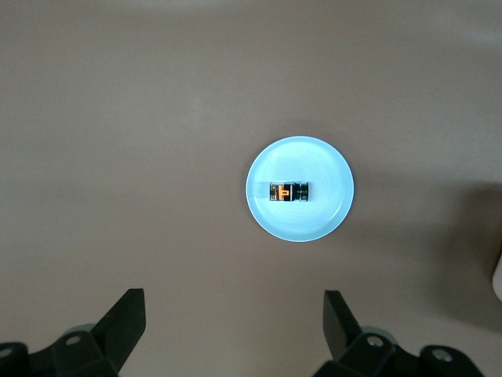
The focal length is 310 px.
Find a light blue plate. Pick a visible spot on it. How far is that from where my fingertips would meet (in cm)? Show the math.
Where the fingertips would meet: at (234, 307), depth ≈ 16.4 cm
Light blue plate: at (295, 159), depth ≈ 53.5 cm
Forward = object depth − fingertip depth = 53.5 − 16.4 = 37.1 cm
Right of the fingertips ≈ 8.4 cm
Down from the fingertips ≈ -12.0 cm
Total distance = √(forward² + right² + down²) = √(37.1² + 8.4² + (-12.0)²) = 39.9 cm
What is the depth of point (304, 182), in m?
0.53
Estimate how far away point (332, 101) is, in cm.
51.7
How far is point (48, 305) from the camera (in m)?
0.64
